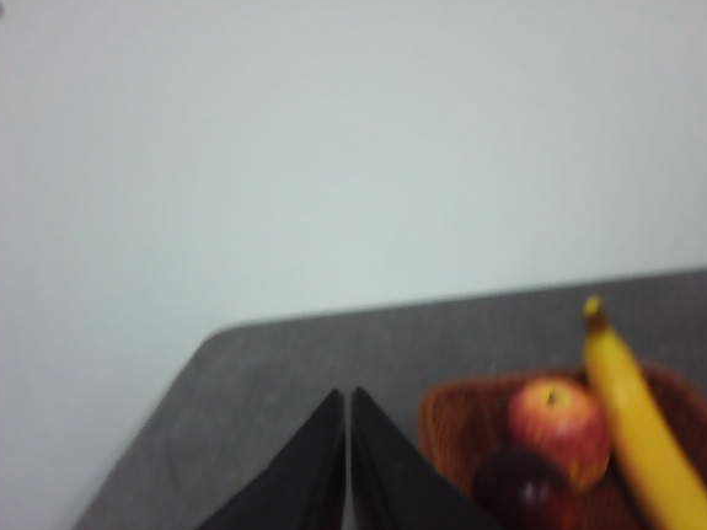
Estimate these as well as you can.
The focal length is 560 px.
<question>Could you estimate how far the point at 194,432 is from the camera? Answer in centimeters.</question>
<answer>55.4 centimeters from the camera.</answer>
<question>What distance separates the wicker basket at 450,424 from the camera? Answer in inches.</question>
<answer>I'd estimate 16.8 inches.</answer>
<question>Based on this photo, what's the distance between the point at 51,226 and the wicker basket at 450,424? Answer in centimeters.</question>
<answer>Looks like 59.1 centimeters.</answer>
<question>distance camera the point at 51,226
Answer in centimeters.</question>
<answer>I'd estimate 73.7 centimeters.</answer>
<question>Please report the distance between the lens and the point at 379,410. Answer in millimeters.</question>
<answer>Depth: 111 millimeters.</answer>
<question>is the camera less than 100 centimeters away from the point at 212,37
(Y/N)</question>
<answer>Y</answer>
